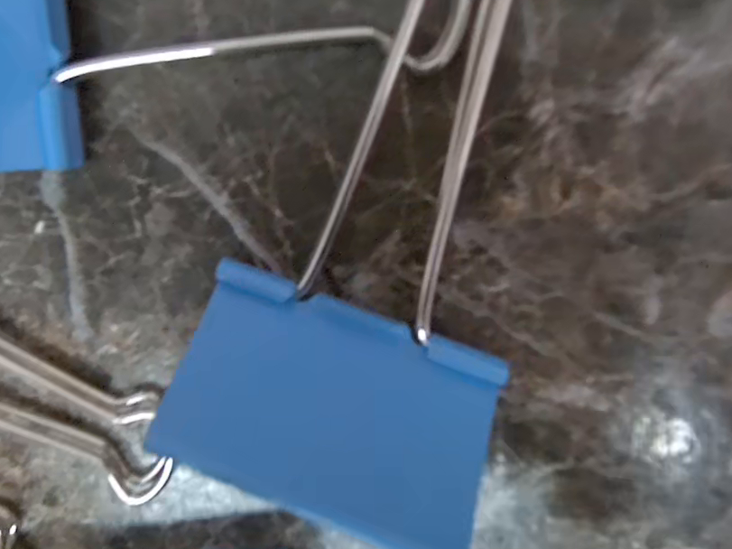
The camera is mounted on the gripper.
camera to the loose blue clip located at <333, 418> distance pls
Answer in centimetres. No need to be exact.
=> 9
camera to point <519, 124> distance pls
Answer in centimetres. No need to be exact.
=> 10
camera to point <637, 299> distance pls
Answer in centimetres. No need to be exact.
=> 10
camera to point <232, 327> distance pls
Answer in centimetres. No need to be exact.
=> 10
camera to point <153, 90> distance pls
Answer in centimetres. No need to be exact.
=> 10
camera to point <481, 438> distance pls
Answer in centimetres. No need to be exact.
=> 10
